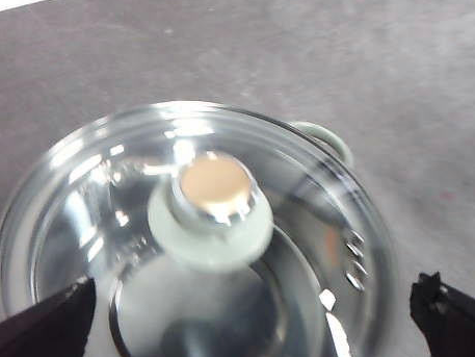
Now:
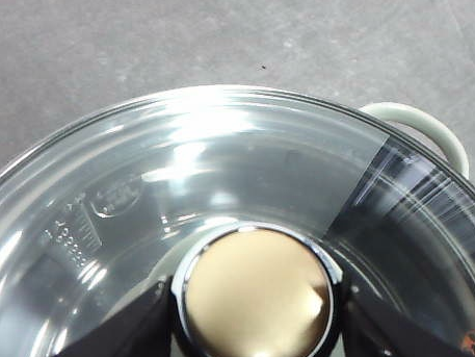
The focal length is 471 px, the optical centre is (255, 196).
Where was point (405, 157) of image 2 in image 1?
[310, 151]
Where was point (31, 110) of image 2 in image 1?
[50, 130]
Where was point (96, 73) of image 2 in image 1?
[100, 106]
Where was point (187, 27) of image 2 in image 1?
[170, 78]
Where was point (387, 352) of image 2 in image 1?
on the gripper
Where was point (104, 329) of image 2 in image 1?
on the gripper
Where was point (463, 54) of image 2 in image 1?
[373, 107]
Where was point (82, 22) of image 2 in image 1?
[90, 70]
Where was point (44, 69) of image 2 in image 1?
[60, 101]
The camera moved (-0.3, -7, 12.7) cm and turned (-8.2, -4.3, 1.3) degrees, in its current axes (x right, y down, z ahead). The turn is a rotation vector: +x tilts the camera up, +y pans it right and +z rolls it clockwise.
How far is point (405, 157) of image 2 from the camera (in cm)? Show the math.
Match in image 1: (310, 151)
Lens distortion: small
With the camera's turn undone = (310, 151) rotated by (8.2, 4.3, -1.3) degrees = (346, 79)
Disparity in y = 79 - 157 = -78 px
Pixels from centre = 79 - 196 = -117 px
Depth = (focal length × move down - pixels from centre × move ahead) / disparity = (471 × (-7) - (-117) × 12.7) / (-78) = (-3297 - (-1485.9)) / (-78) = -1811.1 / (-78) = 23.2 cm
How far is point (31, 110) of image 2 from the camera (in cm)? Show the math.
Match in image 1: (50, 130)
Lens distortion: small
With the camera's turn undone = (50, 130) rotated by (8.2, 4.3, -1.3) degrees = (83, 67)
Disparity in x = 83 - 31 = 52 px
Pixels from centre = 83 - 255 = -172 px
Depth = (focal length × move right - pixels from centre × move ahead) / disparity = (471 × (-0.3) - (-172) × 12.7) / 52 = (-141.3 - (-2184.4)) / 52 = 2043.1 / 52 = 39.3 cm
